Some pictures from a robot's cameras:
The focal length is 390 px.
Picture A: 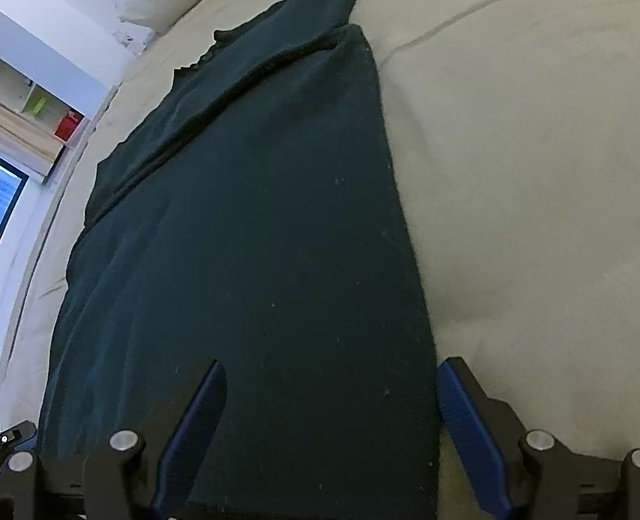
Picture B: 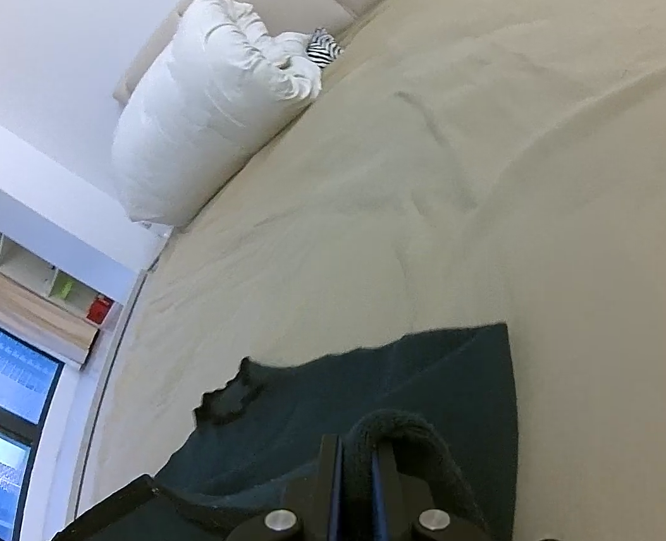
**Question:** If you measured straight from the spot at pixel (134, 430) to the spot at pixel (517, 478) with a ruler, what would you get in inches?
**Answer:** approximately 24.8 inches

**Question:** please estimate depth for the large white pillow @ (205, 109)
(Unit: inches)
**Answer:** approximately 35.8 inches

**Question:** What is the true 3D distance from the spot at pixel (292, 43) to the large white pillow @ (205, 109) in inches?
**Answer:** approximately 17.2 inches

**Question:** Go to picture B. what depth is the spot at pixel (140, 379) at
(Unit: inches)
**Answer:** approximately 27.4 inches

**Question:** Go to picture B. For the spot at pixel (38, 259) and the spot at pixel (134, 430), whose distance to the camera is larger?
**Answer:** the spot at pixel (38, 259)

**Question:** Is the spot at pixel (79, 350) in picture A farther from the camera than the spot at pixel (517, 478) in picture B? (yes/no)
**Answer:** yes

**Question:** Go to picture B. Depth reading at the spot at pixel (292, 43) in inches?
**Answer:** approximately 44.4 inches

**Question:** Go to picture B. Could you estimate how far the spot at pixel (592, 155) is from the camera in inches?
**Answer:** approximately 8.6 inches

